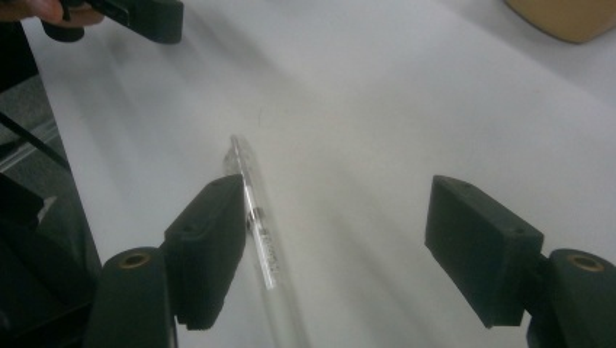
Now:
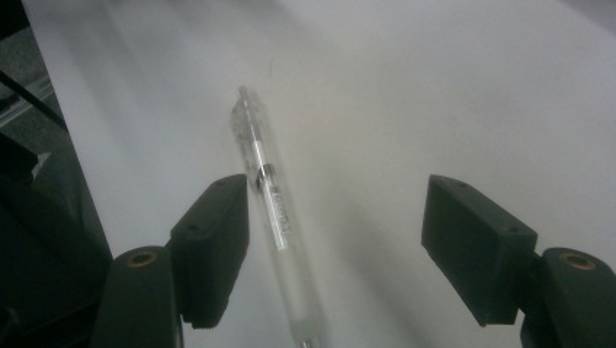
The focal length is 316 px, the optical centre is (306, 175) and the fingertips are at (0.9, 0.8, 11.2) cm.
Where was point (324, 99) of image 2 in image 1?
[309, 144]
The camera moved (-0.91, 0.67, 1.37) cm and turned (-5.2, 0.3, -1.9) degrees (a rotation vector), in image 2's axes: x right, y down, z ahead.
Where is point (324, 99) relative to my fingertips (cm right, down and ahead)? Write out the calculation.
Match in image 1: (309, 144)
Lens distortion: small
With the camera's turn undone = (309, 144) rotated by (5.2, -0.3, 1.9) degrees = (309, 115)
Parallax in y = 115 - 99 = 16 px
Pixels from centre = 115 - 175 = -60 px
Depth = (focal length * move down - pixels from centre * move ahead) / parallax = (316 * 0.67 - (-60) * 1.37) / 16 = (211.72 - (-82.2)) / 16 = 293.92 / 16 = 18.4 cm
Right of the camera = (x - centre x) * depth / focal length = (324 - 306) * 18.4 / 316 = 1.0 cm
Down from the camera = (y - centre y) * depth / focal length = (99 - 175) * 18.4 / 316 = -4.4 cm
Offset = (right, down, depth) - fingertips = (1.0, -4.4, 18.4) - (0.9, 0.8, 11.2) = (0.1, -5.2, 7.2) cm
Would the fingertips close on that exact spot? no
